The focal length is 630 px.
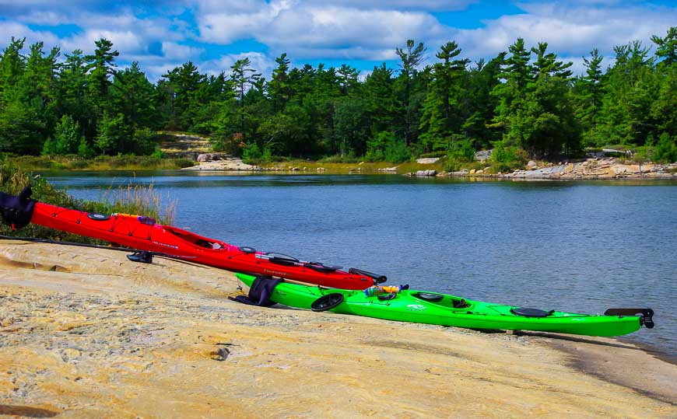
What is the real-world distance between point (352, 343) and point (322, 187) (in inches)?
1696

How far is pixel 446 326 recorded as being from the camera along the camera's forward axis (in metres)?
10.8

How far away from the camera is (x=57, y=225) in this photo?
572 inches

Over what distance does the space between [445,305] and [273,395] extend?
571cm

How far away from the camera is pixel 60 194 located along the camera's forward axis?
1770cm

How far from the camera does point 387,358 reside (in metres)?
7.47

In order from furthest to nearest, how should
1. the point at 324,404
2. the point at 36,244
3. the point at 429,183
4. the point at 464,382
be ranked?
the point at 429,183
the point at 36,244
the point at 464,382
the point at 324,404

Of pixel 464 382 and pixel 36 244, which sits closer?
pixel 464 382

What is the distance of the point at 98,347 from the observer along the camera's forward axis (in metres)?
6.68

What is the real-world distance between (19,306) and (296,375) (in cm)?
395

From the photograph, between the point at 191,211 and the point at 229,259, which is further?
the point at 191,211

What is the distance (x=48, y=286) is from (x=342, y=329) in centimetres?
464

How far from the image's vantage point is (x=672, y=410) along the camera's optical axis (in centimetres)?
681

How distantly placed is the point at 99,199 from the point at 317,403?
668 inches

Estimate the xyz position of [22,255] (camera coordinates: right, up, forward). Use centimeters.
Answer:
(-640, -93, 1266)

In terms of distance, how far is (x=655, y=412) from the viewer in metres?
6.59

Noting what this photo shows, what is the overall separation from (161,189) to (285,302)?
36.8 m

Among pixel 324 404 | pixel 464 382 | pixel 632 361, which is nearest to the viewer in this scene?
pixel 324 404

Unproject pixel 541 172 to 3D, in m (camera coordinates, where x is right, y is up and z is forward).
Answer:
(21.27, 3.90, 65.44)

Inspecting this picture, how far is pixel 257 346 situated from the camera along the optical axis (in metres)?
7.30

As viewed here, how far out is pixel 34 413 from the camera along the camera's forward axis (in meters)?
4.93

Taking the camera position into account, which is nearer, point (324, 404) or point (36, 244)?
point (324, 404)

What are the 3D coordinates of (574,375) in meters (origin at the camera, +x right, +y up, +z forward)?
(3.08, -2.17, 8.17)
